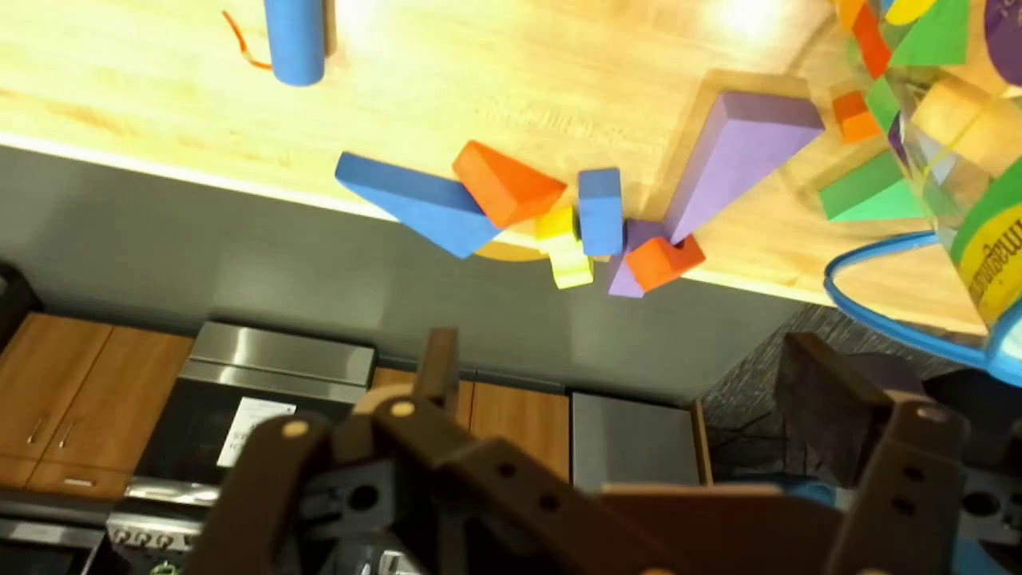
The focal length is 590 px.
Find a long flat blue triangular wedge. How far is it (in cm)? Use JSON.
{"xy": [422, 203], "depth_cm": 51.3}
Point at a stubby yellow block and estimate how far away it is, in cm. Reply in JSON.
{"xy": [568, 260], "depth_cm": 56.2}
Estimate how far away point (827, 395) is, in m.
0.136
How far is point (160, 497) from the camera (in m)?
2.068
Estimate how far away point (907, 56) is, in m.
0.259
